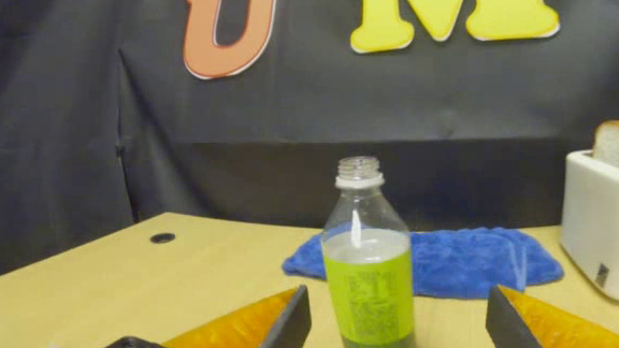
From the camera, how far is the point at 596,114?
Roughly 35.9 cm.

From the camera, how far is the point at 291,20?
Roughly 59.5 cm.

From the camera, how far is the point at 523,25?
Roughly 38.6 cm.

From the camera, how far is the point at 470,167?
Roughly 48.2 cm.

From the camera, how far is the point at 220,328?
Roughly 11.5 cm.

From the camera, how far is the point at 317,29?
Roughly 56.9 cm.

